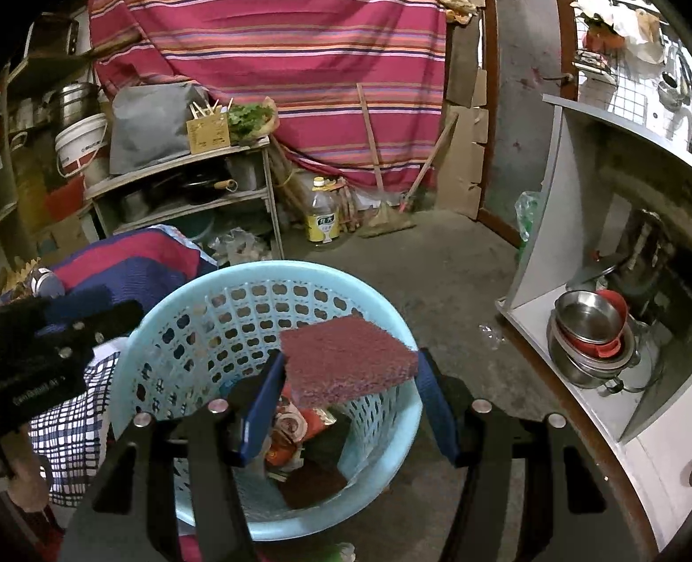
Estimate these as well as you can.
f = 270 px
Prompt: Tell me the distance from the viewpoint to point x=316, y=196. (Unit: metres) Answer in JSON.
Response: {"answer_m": 1.173}

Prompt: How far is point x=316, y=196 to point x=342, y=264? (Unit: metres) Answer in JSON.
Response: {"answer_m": 0.326}

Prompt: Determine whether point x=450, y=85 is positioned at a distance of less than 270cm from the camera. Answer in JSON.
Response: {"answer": true}

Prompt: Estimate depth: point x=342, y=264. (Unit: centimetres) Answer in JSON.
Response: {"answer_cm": 119.3}

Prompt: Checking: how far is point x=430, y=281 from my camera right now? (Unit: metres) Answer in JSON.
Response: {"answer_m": 1.081}

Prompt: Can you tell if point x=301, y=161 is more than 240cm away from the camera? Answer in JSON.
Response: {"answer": false}

